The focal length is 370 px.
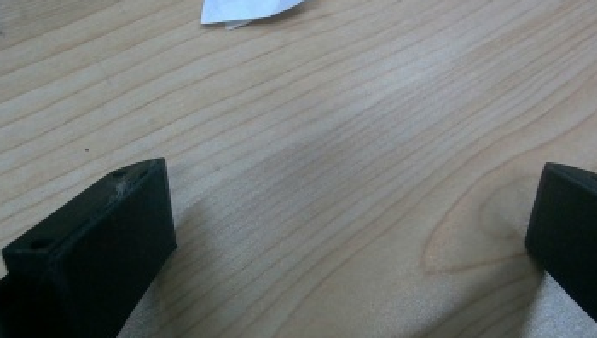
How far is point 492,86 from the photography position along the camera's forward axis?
11.4cm

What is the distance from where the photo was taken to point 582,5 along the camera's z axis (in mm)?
127

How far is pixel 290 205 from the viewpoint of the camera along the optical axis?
10.1 centimetres

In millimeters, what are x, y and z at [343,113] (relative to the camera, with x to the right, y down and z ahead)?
(14, -17, 112)

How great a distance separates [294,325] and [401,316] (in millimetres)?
26

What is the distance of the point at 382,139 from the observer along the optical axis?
108 mm

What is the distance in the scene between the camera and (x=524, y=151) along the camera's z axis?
10.5 cm

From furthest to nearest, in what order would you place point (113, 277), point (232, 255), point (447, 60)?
point (447, 60) > point (232, 255) > point (113, 277)

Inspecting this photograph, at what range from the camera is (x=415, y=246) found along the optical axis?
9.5 cm

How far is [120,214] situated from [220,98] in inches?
2.21

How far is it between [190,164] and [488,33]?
0.108 metres

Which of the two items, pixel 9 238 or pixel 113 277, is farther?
pixel 9 238

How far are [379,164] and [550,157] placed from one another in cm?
5.0

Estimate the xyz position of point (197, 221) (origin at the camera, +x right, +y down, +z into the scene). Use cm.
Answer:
(-2.7, 1.4, 10.0)

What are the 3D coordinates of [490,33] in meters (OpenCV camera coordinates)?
(0.066, -0.047, 0.123)

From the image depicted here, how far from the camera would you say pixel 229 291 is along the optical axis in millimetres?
92

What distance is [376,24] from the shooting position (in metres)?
0.126

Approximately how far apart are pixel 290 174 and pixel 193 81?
45 mm

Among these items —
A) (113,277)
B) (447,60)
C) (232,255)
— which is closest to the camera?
(113,277)

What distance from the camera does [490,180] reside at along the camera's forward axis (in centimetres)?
10.1

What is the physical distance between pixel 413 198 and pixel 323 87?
0.145 feet

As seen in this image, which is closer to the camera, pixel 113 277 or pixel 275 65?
pixel 113 277
